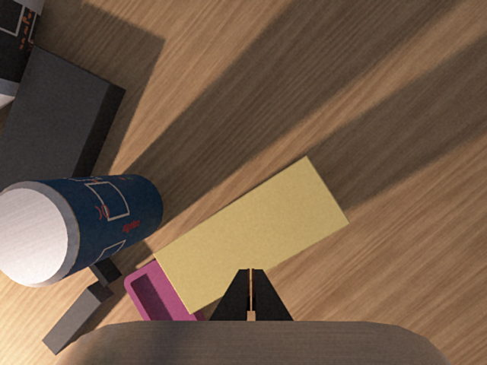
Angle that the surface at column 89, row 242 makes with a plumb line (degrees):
0°
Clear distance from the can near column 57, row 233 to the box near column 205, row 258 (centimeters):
2.5 cm
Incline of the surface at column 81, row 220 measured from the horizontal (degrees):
90°
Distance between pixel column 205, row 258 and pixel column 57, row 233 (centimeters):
9.5 cm
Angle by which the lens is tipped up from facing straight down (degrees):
11°
